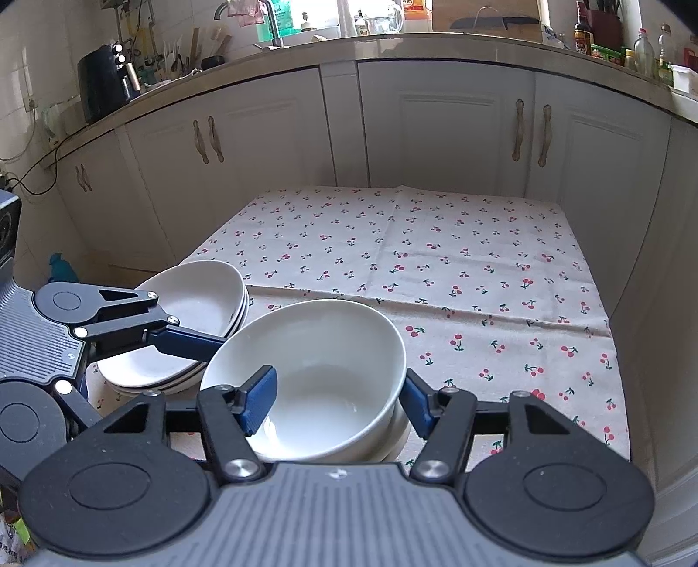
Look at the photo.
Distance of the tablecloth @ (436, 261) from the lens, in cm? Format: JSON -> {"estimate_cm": 37.1}
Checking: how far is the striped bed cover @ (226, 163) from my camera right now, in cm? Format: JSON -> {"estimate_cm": null}
